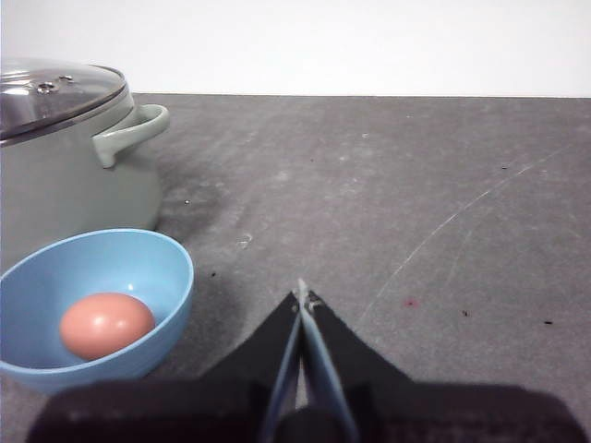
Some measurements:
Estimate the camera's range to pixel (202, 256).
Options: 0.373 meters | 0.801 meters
0.373 meters
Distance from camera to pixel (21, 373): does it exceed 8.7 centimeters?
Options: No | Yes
Yes
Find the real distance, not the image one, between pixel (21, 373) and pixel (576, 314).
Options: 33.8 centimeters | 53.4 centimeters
33.8 centimeters
